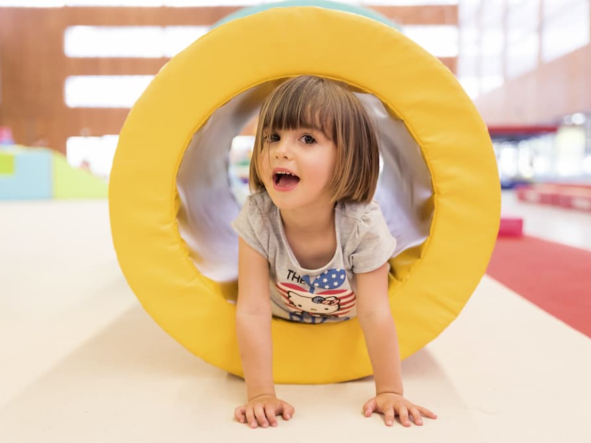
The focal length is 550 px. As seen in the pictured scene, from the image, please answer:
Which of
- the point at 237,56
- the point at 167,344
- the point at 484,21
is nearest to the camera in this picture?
the point at 237,56

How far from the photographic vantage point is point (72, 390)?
3.53 feet

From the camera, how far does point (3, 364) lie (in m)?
1.22

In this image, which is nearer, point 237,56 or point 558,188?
point 237,56

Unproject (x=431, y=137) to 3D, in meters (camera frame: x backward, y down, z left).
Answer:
(-1.07, -0.16, -0.27)

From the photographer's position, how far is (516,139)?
7.72 metres

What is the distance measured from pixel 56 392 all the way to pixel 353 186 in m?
0.71

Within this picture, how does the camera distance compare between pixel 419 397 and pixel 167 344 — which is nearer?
pixel 419 397

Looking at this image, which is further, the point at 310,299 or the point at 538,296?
the point at 538,296

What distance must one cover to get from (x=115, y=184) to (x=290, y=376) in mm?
526

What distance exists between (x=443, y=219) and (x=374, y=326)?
259 millimetres

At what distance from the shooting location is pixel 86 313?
1.66 m

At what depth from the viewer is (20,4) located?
12862mm

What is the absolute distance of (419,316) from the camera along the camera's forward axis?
113 cm

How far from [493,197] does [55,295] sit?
1.48 metres

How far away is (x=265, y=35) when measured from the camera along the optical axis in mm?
1030

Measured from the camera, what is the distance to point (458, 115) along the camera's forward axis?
105 centimetres

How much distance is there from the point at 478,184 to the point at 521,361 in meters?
0.45

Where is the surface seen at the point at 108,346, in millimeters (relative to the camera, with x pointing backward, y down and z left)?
(-1352, 311, 465)

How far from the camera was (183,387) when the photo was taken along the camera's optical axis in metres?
1.10

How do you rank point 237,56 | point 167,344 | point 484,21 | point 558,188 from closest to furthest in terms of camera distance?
point 237,56
point 167,344
point 558,188
point 484,21

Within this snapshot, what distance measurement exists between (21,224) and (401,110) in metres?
3.67

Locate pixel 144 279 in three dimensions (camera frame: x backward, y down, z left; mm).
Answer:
(-1092, 116, 303)
